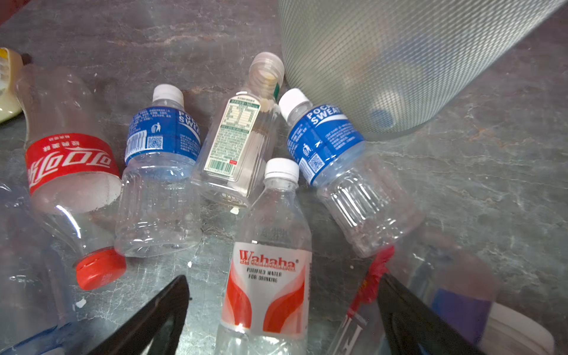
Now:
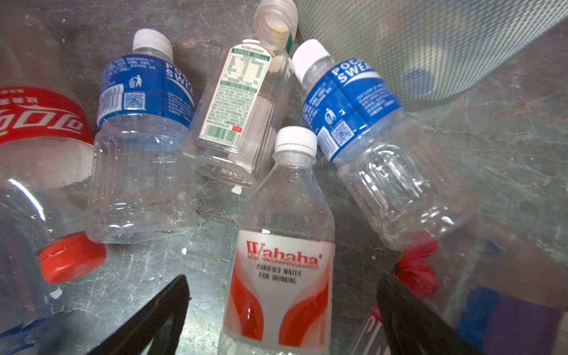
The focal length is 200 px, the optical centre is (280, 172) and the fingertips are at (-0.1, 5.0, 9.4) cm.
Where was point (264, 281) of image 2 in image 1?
[252, 281]
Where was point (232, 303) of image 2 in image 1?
[227, 301]
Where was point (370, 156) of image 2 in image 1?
[338, 180]
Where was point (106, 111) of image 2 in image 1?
[133, 151]
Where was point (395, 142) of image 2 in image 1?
[356, 170]
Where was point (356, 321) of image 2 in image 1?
[336, 324]
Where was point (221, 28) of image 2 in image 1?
[223, 76]
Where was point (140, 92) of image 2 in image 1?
[159, 136]
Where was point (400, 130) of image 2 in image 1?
[360, 160]
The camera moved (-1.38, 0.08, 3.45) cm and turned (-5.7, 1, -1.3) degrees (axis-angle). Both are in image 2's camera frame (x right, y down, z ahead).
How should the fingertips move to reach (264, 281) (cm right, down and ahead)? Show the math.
In image 1: (252, 281)
Lens distortion: small
Corrected for the turn = (252, 281) rotated by (5.7, -1, 1.3) degrees = (248, 256)
Parallax in y = 256 - 281 = -25 px
Pixels from centre = 256 - 172 = 84 px
Depth = (focal length * move down - pixels from centre * move ahead) / parallax = (200 * 0.08 - 84 * 3.45) / (-25) = (16 - 289.8) / (-25) = -273.8 / (-25) = 11.0 cm
Right of the camera ~ -0.9 cm
Down from the camera ~ 5.6 cm
From the fingertips = (right, down, depth) - fingertips = (-0.9, 5.6, 11.0) - (-0.1, 5.0, 9.4) = (-0.8, 0.6, 1.6) cm
Between the fingers? maybe
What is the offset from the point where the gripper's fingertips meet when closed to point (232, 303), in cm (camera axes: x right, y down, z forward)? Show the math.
In image 1: (227, 301)
Lens distortion: small
Corrected for the turn = (227, 301) rotated by (5.7, -1, 1.3) degrees = (224, 274)
Parallax in y = 274 - 303 = -29 px
Pixels from centre = 274 - 172 = 102 px
Depth = (focal length * move down - pixels from centre * move ahead) / parallax = (200 * 0.08 - 102 * 3.45) / (-29) = (16 - 351.9) / (-29) = -335.9 / (-29) = 11.6 cm
Right of the camera ~ -2.8 cm
Down from the camera ~ 7.1 cm
From the fingertips = (right, down, depth) - fingertips = (-2.8, 7.1, 11.6) - (-0.1, 5.0, 9.4) = (-2.7, 2.1, 2.2) cm
Between the fingers? no
